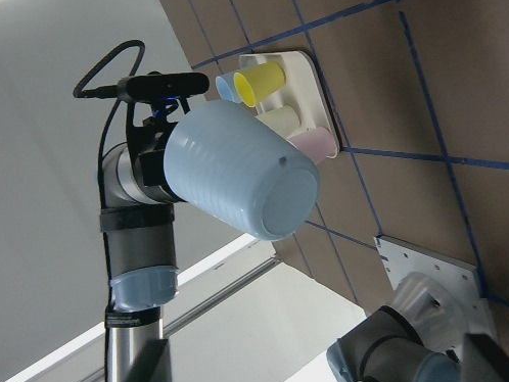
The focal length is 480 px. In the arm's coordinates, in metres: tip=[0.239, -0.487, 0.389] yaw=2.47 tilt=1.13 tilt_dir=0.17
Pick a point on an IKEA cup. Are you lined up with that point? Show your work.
IKEA cup: pixel (229, 165)
Where the gripper would land, going straight down: right of the picture
Offset right in the picture ≈ -0.163 m
Offset up in the picture ≈ -0.091 m
Picture right, in the arm's axes = (cos(yaw), sin(yaw)) = (cos(2.47), sin(2.47)) = (-0.783, 0.622)
Picture up, in the arm's axes = (-sin(yaw), cos(yaw)) = (-0.622, -0.783)
Move = offset right × picture right + offset up × picture up = -0.163 × (-0.783, 0.622) + (-0.091) × (-0.622, -0.783) = (0.184, -0.030) m
Target = tip + move = (0.239, -0.487) + (0.184, -0.030) = (0.423, -0.517) m
Distance to move = √(0.184² + (-0.030)²) = 0.186 m
Lined up (within 0.02 m)? 0.186 ≥ 0.02, so no
